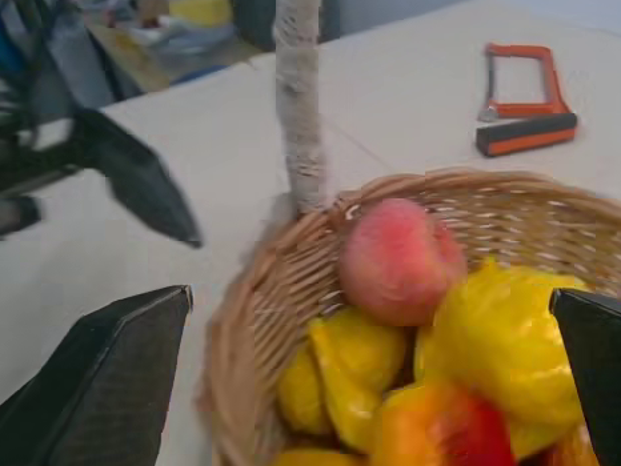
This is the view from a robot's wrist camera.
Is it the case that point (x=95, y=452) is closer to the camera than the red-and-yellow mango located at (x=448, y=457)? Yes
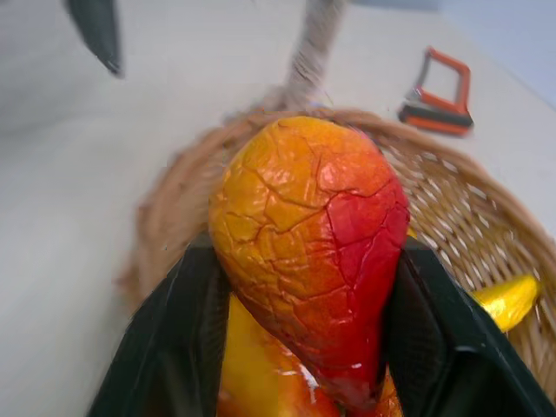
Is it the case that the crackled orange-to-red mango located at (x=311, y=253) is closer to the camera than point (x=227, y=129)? Yes
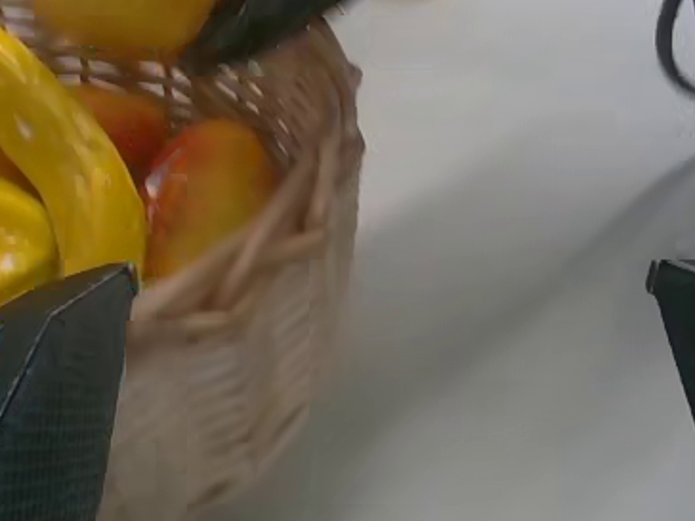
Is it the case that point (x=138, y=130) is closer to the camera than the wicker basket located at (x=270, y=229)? No
